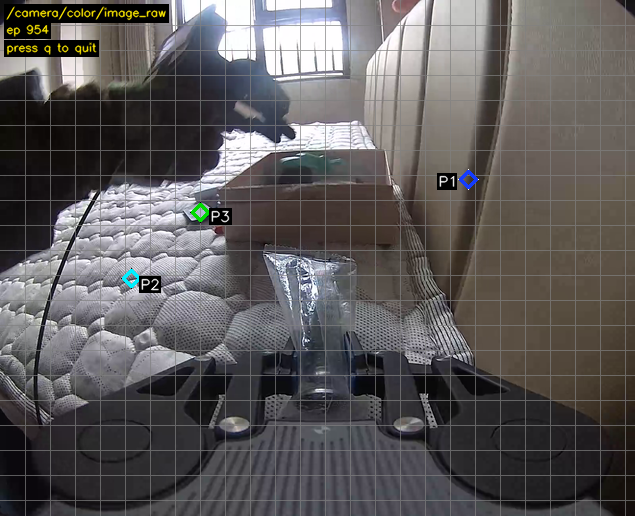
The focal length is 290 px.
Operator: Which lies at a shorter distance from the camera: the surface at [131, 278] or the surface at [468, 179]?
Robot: the surface at [468, 179]
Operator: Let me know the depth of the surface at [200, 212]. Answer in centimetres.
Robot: 45.1 centimeters
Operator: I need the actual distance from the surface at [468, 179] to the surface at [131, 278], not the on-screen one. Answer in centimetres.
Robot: 36.8 centimeters
